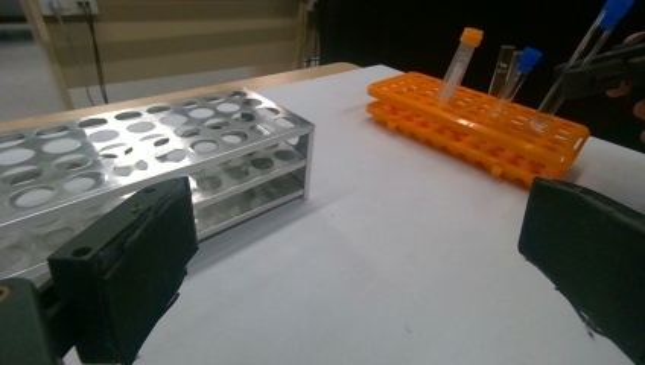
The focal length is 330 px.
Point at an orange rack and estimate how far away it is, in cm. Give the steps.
Pixel: (484, 133)
Edges: (376, 98), (573, 162)
Size in pixels = sqrt((573 - 376)^2 + (162 - 98)^2) = 207 px
Actual size: about 22.3 cm
Depth = focal length * actual size / size in pixels = 330 * 22.3 / 207 = 35.6 cm
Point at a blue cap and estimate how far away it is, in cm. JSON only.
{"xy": [531, 55], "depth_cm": 30.8}
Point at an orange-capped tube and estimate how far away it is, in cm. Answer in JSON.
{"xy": [473, 34], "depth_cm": 36.1}
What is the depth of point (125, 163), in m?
0.20
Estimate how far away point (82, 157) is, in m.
0.20
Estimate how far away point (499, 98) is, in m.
0.40
